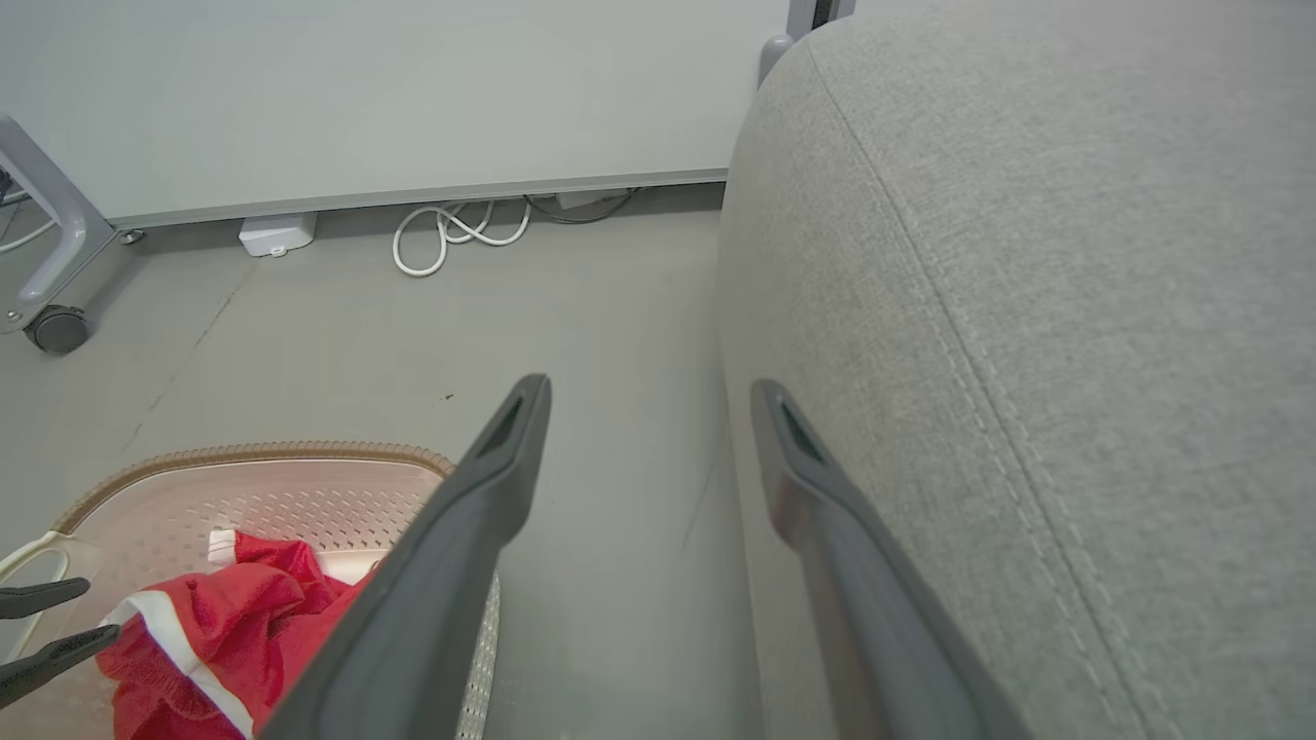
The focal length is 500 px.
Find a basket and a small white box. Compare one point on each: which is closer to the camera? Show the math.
Basket: pixel (257, 484), depth ≈ 35.2 cm
Small white box: pixel (275, 234), depth ≈ 70.9 cm
Compare the depths: 35.2 < 70.9
Closer: basket
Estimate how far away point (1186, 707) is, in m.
0.09
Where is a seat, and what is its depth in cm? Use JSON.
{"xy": [1027, 258], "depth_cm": 14.9}
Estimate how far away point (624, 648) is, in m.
0.39
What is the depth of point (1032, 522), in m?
0.12
